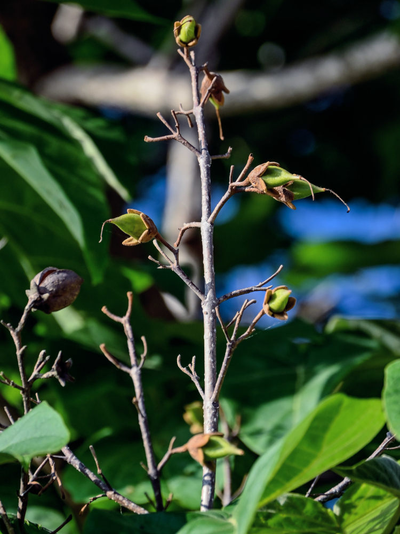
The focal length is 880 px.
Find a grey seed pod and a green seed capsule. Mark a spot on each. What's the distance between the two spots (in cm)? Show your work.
Grey seed pod: pixel (54, 289), depth ≈ 57.9 cm
Green seed capsule: pixel (134, 227), depth ≈ 56.6 cm
Difference in the image plane ≈ 6.8 cm
Depth difference = 57.9 - 56.6 = 1.3 cm
Straight-line distance = sqrt(difference in the image plane^2 + depth difference^2) = sqrt(6.8^2 + 1.3^2) = 6.9 cm
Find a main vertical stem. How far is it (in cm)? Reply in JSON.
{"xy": [209, 289], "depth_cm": 54.3}
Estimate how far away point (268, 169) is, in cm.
55.3
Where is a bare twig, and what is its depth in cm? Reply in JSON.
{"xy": [140, 400], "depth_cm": 57.4}
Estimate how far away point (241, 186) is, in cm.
57.0
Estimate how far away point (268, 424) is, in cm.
85.8
